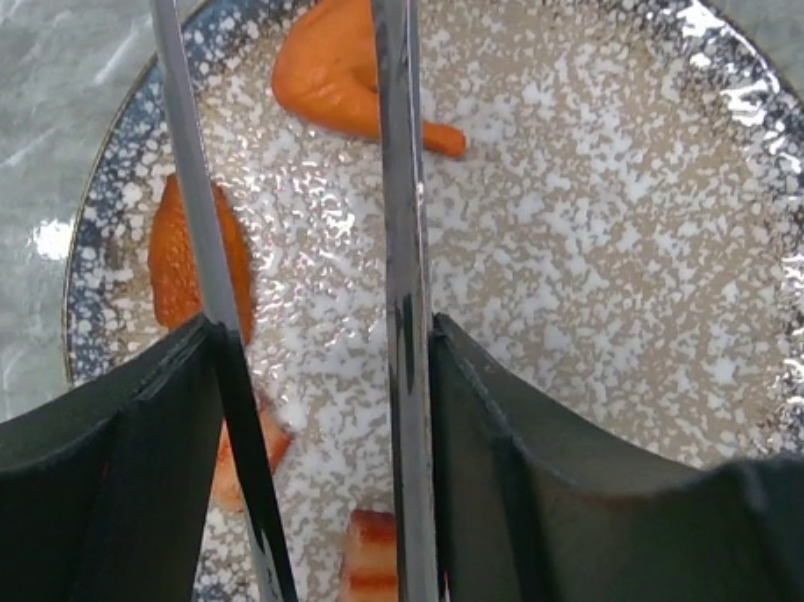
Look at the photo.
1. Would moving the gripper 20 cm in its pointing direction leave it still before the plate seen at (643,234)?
no
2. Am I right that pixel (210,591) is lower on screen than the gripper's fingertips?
Yes.
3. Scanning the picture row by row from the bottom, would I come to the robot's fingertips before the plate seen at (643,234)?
Yes.
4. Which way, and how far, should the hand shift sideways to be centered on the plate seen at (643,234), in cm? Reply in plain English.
Probably 11.1 cm to the right.
